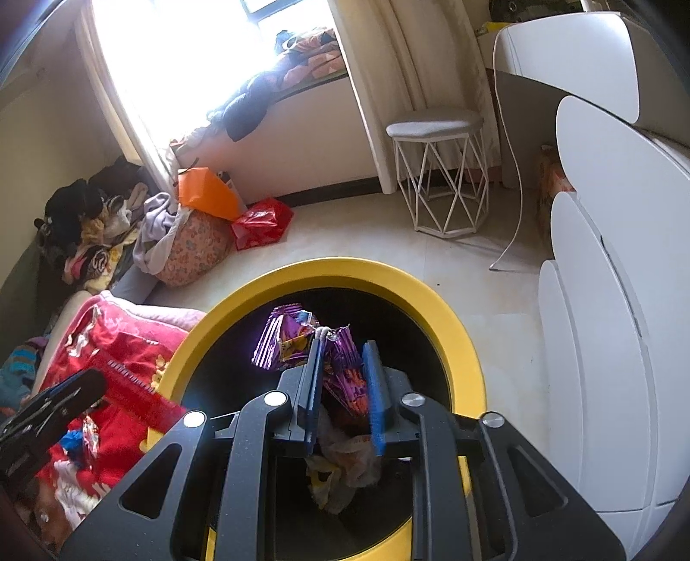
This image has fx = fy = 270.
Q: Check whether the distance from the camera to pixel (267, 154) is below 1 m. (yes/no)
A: no
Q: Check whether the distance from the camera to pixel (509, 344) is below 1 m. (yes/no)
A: yes
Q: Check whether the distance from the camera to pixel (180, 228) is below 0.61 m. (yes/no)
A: no
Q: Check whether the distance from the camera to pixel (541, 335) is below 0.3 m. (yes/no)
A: no
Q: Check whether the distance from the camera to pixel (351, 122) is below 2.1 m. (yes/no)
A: yes
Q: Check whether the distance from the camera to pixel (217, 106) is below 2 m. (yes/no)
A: yes
